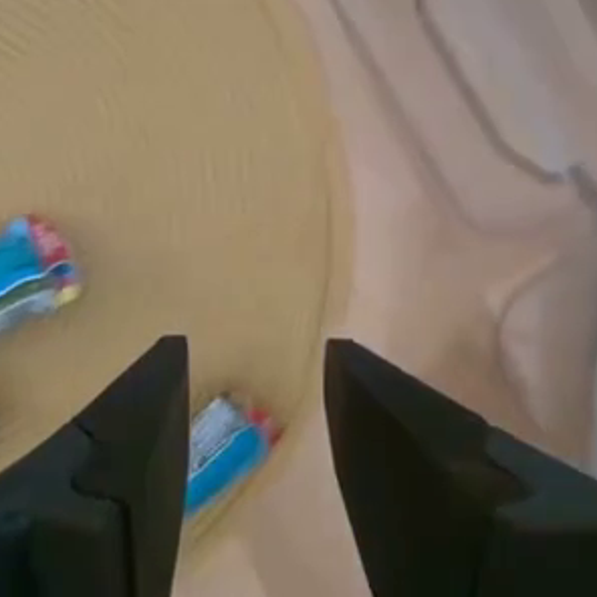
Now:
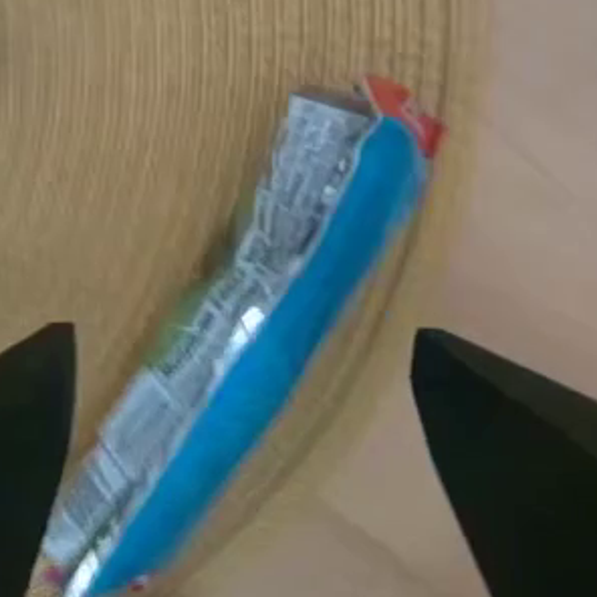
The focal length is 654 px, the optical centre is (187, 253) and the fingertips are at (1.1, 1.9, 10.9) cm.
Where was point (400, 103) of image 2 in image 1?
[263, 419]
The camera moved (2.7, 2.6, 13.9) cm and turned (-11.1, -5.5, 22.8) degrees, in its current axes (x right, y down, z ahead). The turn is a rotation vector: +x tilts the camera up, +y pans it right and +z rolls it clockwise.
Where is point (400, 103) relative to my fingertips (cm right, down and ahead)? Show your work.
In image 1: (263, 419)
Lens distortion: small
Without the rotation = (263, 419) rotated by (11.1, 5.5, -22.8) degrees = (357, 240)
Parallax in y = 240 - 103 = 137 px
Pixels from centre = 240 - 253 = -13 px
Depth = (focal length * move down - pixels from centre * move ahead) / parallax = (654 * 2.6 - (-13) * 13.9) / 137 = (1700.4 - (-180.7)) / 137 = 1881.1 / 137 = 13.7 cm
Right of the camera = (x - centre x) * depth / focal length = (400 - 187) * 13.7 / 654 = 4.5 cm
Down from the camera = (y - centre y) * depth / focal length = (103 - 253) * 13.7 / 654 = -3.1 cm
Offset = (right, down, depth) - fingertips = (4.5, -3.1, 13.7) - (1.1, 1.9, 10.9) = (3.4, -5.0, 2.8) cm
Between the fingers? no
